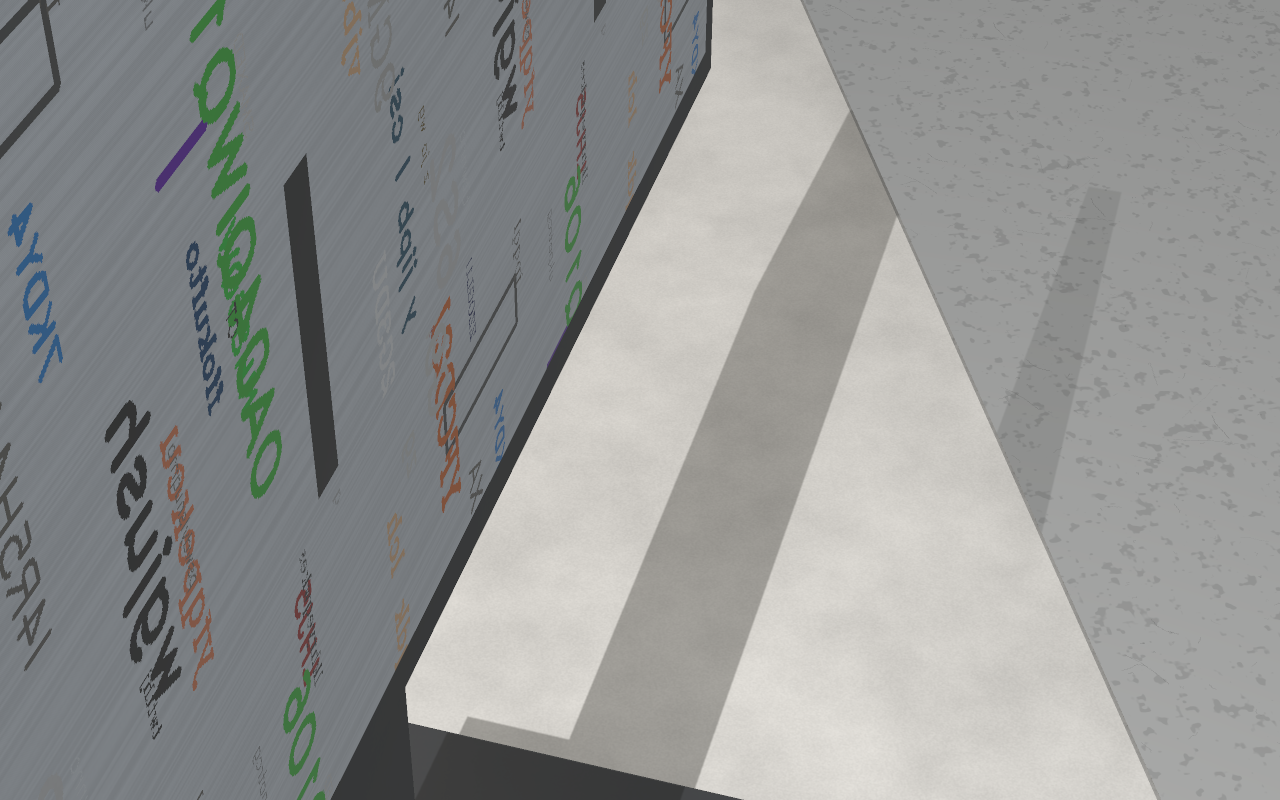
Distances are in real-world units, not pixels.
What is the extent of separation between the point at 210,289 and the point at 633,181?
26.7 cm

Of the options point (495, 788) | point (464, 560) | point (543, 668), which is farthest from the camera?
point (543, 668)

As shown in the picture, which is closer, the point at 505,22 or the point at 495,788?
the point at 505,22

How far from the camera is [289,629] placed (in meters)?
0.422

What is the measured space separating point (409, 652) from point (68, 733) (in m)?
0.164

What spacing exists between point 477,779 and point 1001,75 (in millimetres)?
1497

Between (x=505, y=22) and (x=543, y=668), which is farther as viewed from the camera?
(x=543, y=668)

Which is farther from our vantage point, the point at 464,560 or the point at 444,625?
the point at 444,625

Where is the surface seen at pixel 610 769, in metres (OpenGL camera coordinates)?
(-0.008, -0.104, -0.663)

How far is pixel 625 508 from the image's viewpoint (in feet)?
2.483

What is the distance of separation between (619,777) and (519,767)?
28mm

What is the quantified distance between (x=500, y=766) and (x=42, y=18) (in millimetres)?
401

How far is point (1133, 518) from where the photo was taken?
5.366 ft

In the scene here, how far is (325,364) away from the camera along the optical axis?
16.29 inches

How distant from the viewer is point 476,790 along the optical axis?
65.5cm

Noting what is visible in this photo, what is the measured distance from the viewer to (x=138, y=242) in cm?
33.0

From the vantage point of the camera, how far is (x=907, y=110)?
201.6 centimetres

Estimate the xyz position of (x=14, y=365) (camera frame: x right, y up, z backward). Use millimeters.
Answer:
(-80, 4, -301)

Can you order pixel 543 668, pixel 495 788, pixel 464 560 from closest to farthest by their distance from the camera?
pixel 464 560 < pixel 495 788 < pixel 543 668

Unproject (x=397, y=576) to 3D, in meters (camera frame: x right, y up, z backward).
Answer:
(-0.049, -0.036, -0.479)

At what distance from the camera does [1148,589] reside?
1.583 meters

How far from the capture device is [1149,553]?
160.9 cm

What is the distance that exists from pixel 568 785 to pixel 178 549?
1.011 feet
